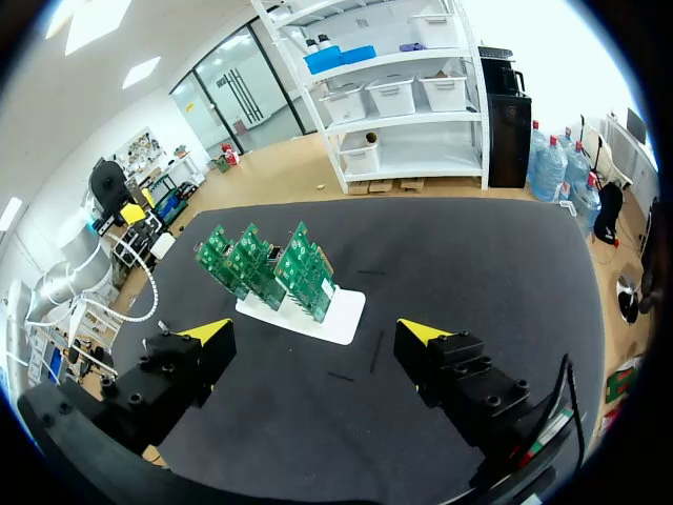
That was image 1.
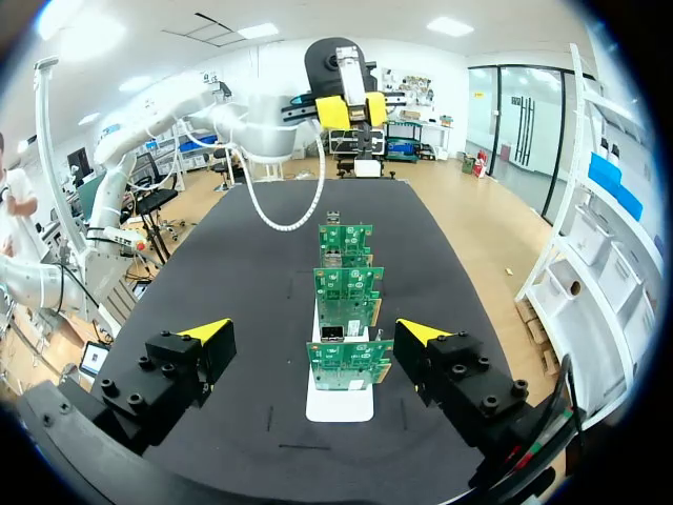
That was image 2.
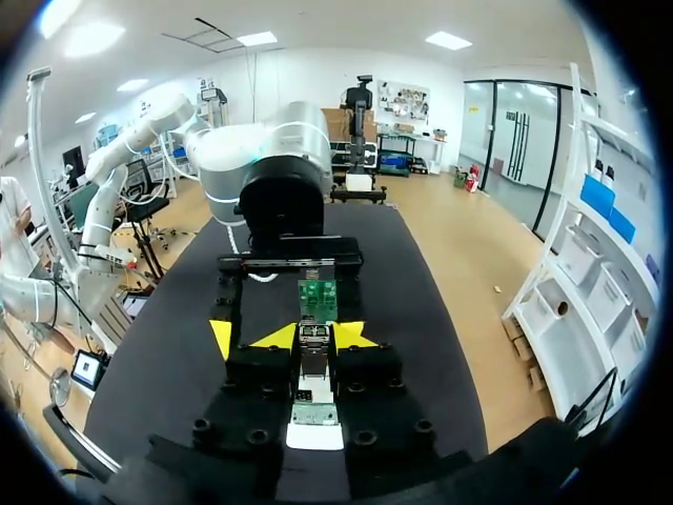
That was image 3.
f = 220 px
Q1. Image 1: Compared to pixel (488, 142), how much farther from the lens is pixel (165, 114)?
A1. 202 centimeters.

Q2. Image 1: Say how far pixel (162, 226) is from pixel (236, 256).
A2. 356 centimeters.

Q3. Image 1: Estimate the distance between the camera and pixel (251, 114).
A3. 332 centimeters.

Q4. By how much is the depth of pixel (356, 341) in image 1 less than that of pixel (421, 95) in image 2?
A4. 279 centimeters.

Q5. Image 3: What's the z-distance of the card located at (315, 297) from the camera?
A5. 29 centimeters.

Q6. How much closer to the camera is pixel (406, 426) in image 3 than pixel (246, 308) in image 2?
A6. 30 centimeters.

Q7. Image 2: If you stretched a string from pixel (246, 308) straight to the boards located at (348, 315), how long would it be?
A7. 19 centimeters.

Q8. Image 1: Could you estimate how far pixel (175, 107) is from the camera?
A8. 320 centimeters.

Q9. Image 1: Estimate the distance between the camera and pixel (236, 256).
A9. 25 centimeters.

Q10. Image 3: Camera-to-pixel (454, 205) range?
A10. 267 centimeters.

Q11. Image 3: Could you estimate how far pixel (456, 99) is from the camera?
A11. 304 centimeters.

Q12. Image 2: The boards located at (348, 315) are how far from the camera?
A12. 24 centimeters.

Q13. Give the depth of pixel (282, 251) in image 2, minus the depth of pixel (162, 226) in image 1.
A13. -237 centimeters.

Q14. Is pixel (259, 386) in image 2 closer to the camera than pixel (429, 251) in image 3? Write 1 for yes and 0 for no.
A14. 1

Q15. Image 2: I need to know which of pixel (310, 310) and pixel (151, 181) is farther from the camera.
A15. Pixel (151, 181).

